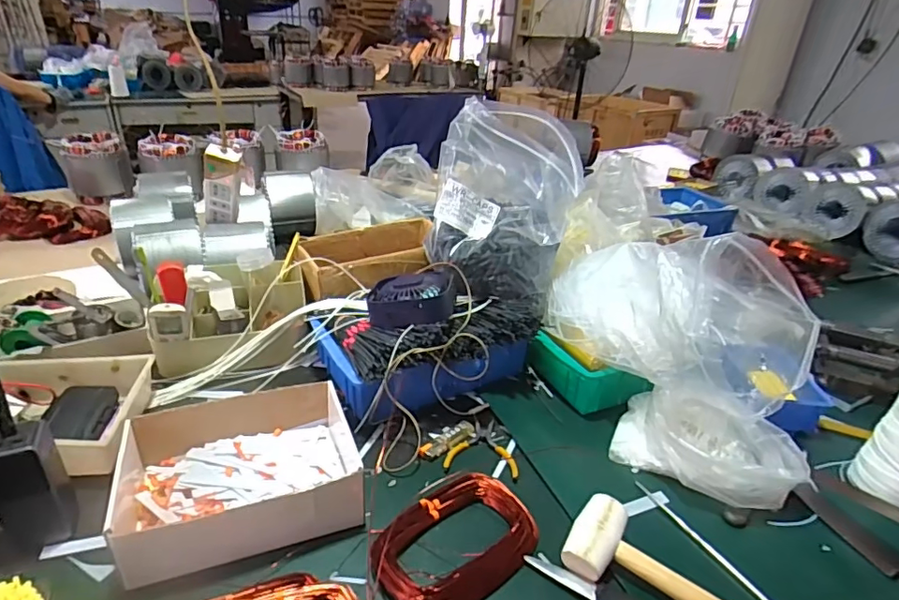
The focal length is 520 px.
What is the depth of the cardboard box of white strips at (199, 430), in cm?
59.3
